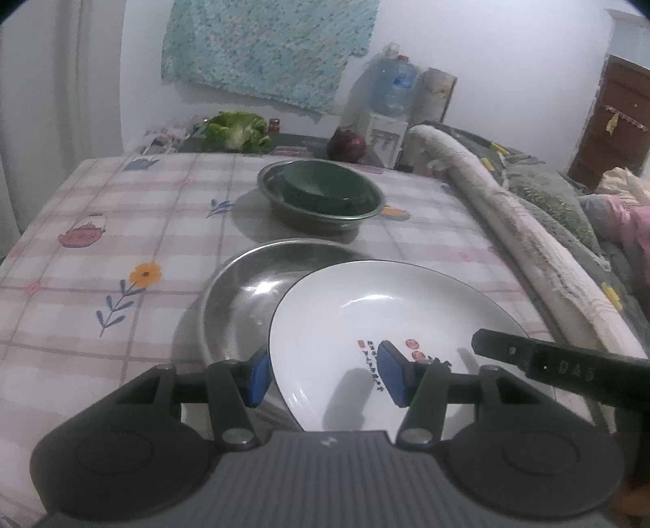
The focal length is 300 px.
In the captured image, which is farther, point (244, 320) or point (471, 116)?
point (471, 116)

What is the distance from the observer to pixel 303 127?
198.5 cm

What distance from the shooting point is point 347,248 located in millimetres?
306

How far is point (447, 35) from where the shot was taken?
151.1 cm

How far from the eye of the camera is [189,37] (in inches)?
53.36

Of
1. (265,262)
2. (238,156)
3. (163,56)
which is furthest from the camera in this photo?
(163,56)

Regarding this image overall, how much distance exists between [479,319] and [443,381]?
0.146m

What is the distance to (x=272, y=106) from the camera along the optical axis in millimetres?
1842

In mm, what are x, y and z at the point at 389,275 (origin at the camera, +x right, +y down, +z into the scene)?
(46, 0, 221)

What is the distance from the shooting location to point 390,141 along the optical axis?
1.900 m

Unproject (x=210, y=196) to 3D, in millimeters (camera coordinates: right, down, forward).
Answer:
(-170, -116, 406)

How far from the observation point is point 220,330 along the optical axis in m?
0.222

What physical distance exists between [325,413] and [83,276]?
0.954 ft

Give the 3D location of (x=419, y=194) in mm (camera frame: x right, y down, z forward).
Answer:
(178, -160, 559)

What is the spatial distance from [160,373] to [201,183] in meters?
0.412

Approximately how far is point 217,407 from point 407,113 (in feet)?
7.112

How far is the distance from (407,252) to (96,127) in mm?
1781

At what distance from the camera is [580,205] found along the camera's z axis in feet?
2.053

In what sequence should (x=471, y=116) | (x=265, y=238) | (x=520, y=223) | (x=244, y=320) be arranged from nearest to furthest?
(x=244, y=320)
(x=265, y=238)
(x=520, y=223)
(x=471, y=116)

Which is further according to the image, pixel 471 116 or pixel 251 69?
pixel 471 116

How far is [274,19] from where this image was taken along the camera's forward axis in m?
1.408

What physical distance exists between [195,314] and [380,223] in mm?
290

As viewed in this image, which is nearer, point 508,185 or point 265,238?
point 265,238
